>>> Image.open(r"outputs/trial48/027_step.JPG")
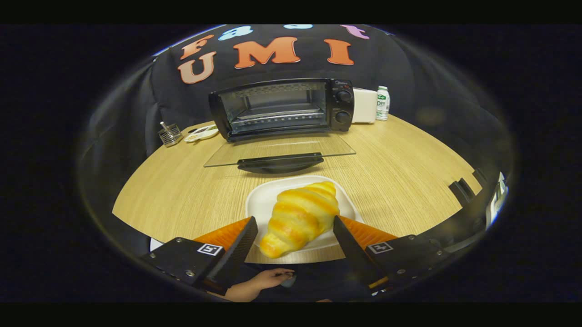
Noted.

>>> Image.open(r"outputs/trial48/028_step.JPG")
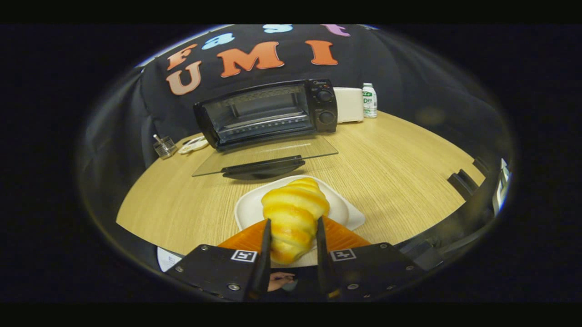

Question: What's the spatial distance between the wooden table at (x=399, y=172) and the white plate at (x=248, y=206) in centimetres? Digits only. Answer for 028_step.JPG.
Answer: 27.5

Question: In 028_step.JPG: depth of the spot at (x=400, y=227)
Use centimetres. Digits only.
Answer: 14.6

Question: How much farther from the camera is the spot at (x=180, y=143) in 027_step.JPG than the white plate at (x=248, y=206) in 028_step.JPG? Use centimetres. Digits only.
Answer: 29.8

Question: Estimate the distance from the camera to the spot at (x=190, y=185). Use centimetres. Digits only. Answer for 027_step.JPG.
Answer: 28.0

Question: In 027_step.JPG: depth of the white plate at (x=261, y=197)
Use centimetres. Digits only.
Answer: 22.9

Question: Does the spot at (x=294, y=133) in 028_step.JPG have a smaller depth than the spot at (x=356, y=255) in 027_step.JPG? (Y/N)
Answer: N

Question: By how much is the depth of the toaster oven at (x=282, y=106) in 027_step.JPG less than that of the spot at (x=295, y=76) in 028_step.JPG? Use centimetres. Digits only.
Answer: 24.4

